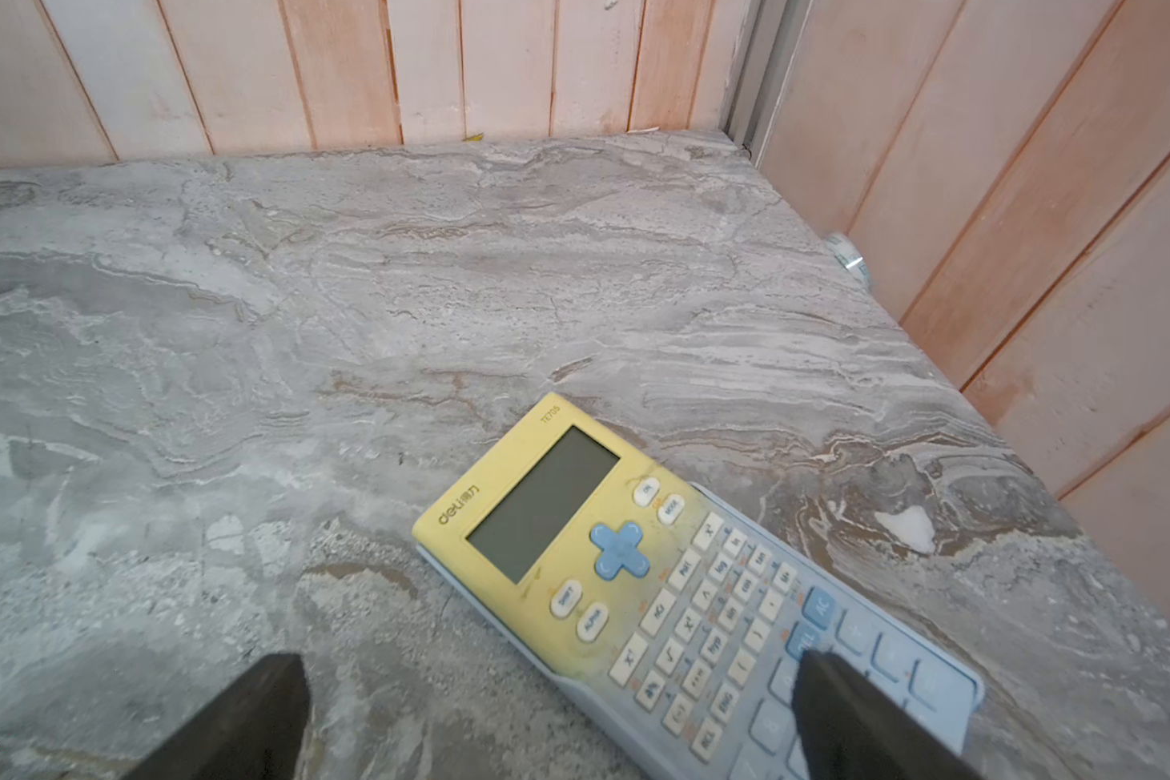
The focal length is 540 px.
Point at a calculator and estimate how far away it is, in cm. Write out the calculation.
Location: (565, 516)
Edge pixels: (601, 728), (780, 541)
Size in pixels = √((780 - 601)² + (728 - 541)²) = 259 px
Actual size ≈ 8.4 cm
Distance = focal length × actual size / size in pixels = 540 × 8.4 / 259 = 17.5 cm
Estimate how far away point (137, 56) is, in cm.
35.2
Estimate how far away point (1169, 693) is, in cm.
17.6
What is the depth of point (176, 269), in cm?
28.4
